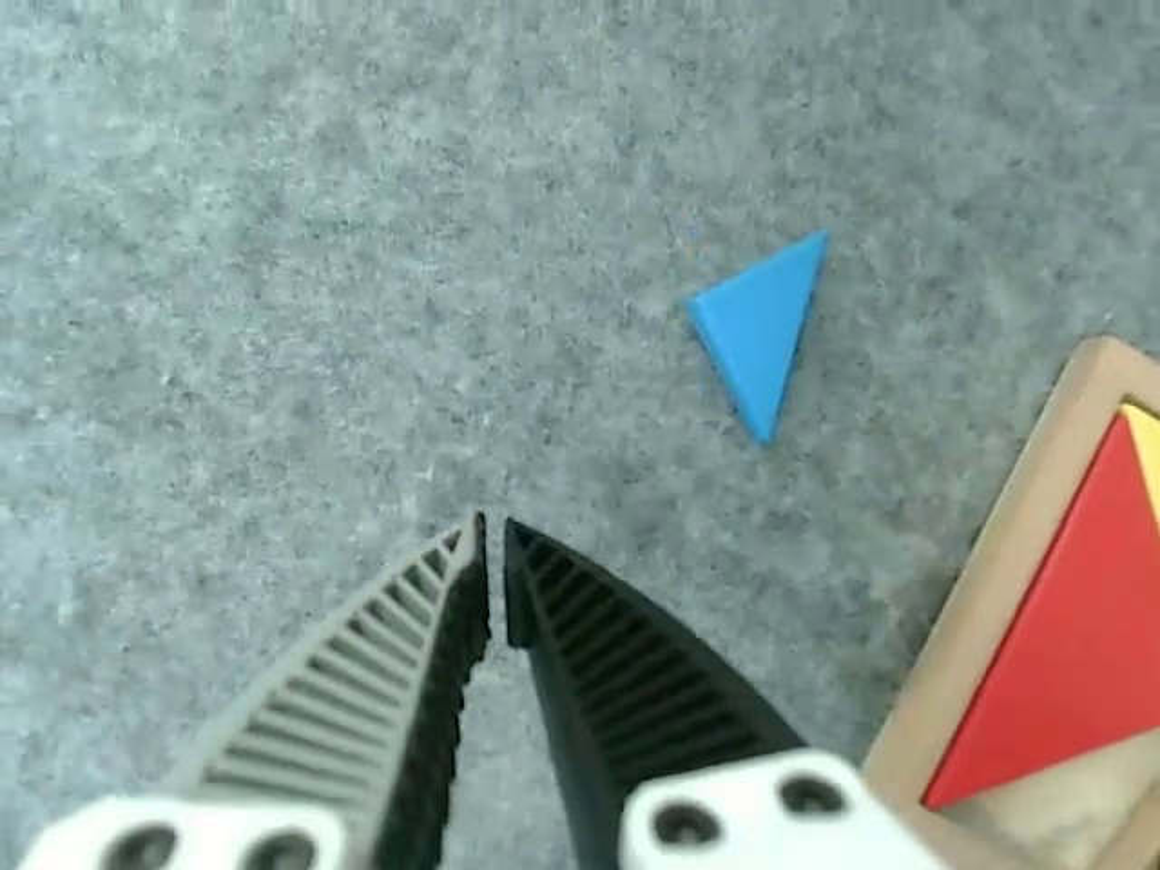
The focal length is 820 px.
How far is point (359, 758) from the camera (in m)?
0.081
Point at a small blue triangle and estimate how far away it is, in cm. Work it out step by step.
Location: (760, 327)
Opposite edges: (685, 306), (800, 338)
Size in pixels = √((800 - 685)² + (338 - 306)²) = 119 px
Real size ≈ 2.6 cm
Distance from the camera = focal length × real size / size in pixels = 820 × 2.6 / 119 = 17.9 cm
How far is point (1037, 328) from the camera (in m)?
0.188
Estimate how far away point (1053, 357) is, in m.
0.187
